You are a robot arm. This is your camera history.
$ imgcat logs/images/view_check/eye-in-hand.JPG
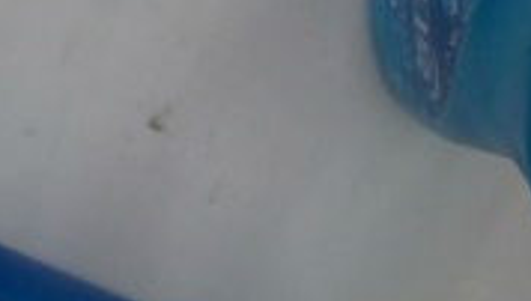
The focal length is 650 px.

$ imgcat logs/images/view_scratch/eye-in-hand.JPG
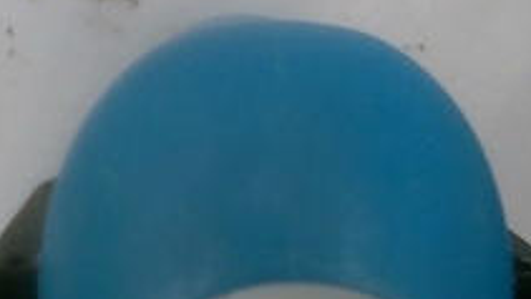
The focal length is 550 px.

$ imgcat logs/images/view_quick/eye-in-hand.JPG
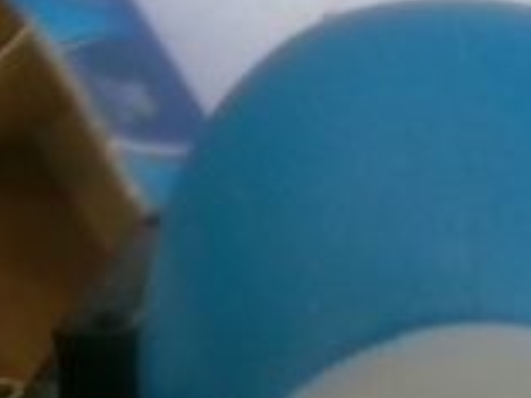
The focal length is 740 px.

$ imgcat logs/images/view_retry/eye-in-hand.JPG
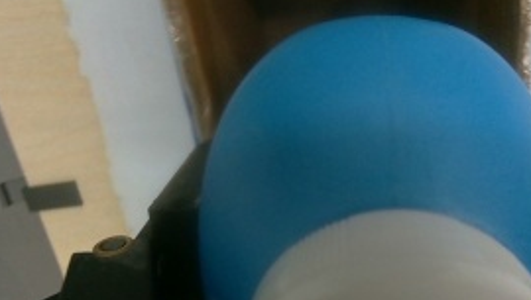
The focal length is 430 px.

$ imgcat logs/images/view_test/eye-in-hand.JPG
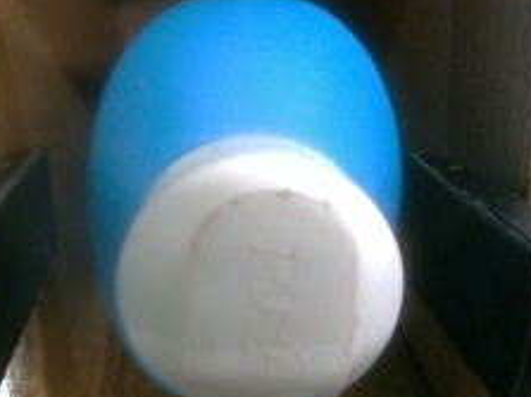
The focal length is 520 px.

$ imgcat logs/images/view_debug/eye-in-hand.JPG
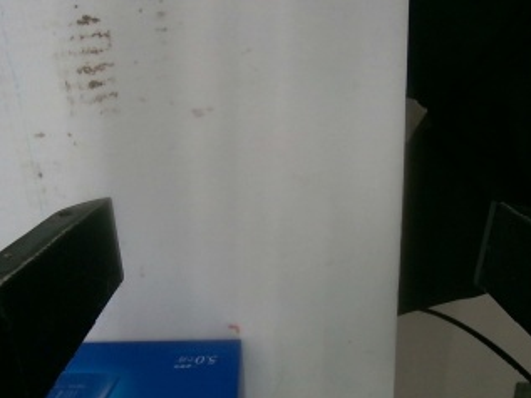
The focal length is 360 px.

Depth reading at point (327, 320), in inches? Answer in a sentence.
The distance from the camera to point (327, 320) is 12.8 inches.
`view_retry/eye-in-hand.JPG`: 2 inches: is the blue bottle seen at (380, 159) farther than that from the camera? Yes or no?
yes
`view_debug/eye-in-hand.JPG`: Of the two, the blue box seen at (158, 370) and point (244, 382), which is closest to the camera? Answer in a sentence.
Of the blue box seen at (158, 370) and point (244, 382), nearest the camera position is the blue box seen at (158, 370).
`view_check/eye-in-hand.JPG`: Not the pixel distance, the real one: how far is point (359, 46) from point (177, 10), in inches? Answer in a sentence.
The Euclidean distance from point (359, 46) to point (177, 10) measures 3.1 inches.
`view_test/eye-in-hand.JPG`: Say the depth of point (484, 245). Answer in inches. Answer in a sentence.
The camera sees point (484, 245) at a depth of 3.1 inches.
